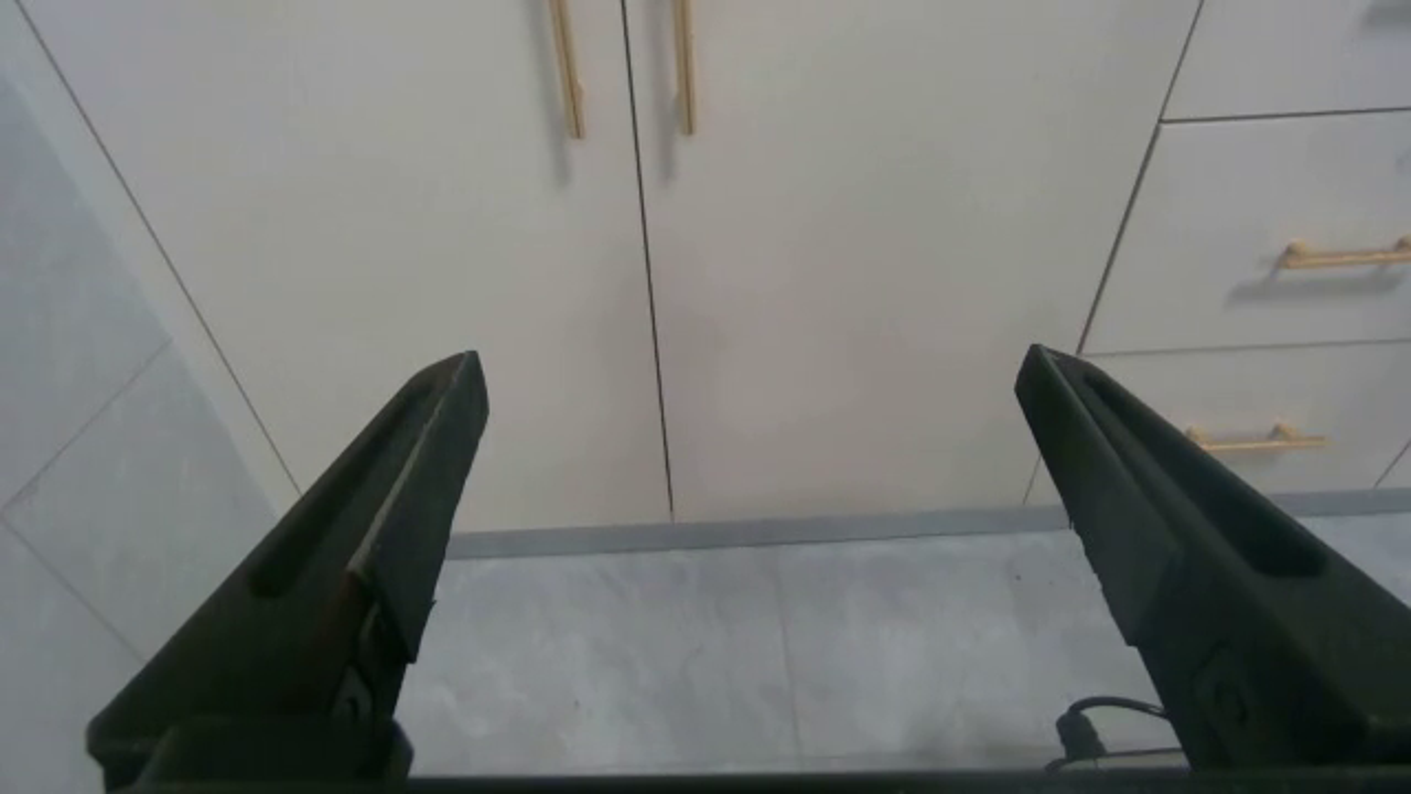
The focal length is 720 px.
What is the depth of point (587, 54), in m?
0.506
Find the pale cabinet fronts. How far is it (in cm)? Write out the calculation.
Position in the image: (885, 221)
Opposite edges: (655, 260), (1105, 260)
Apparent size = 1105 - 655 = 450 px
Real size ≈ 40.1 cm
Distance = focal length · real size / apparent size = 720 · 40.1 / 450 = 64.2 cm
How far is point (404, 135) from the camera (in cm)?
53.7
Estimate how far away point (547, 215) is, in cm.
58.3
